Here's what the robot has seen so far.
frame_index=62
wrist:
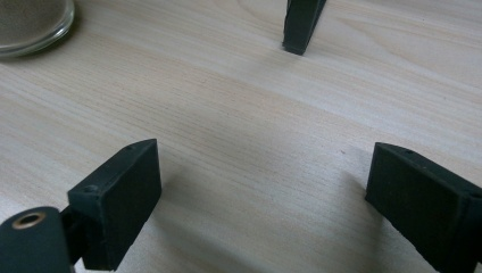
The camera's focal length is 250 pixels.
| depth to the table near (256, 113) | 0.158m |
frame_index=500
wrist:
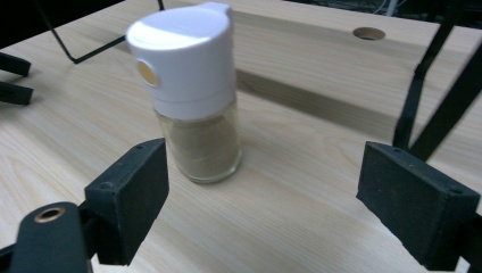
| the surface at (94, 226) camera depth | 0.063m |
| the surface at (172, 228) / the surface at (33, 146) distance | 0.191m |
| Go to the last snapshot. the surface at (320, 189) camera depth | 0.210m |
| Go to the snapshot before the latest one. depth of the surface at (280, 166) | 0.142m |
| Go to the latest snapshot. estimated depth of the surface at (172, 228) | 0.192m |
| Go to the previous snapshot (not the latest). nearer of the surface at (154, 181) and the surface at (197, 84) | The surface at (154, 181) |
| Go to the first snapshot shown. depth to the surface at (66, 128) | 0.151m |
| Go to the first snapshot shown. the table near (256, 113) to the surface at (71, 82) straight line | 0.128m |
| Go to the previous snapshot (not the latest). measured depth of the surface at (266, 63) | 0.178m |
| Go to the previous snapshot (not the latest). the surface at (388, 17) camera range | 0.206m |
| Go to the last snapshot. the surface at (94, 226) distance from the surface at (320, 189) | 0.182m |
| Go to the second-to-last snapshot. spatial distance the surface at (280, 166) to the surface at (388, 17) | 0.168m |
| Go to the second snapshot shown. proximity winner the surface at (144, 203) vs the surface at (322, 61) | The surface at (144, 203) |
